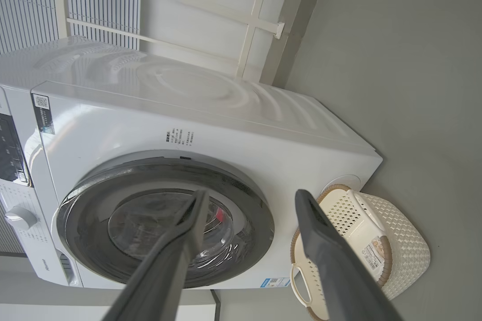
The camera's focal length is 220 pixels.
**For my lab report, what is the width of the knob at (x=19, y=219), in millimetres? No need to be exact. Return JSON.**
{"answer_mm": 57}

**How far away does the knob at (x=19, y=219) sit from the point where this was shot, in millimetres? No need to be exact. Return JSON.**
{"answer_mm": 469}

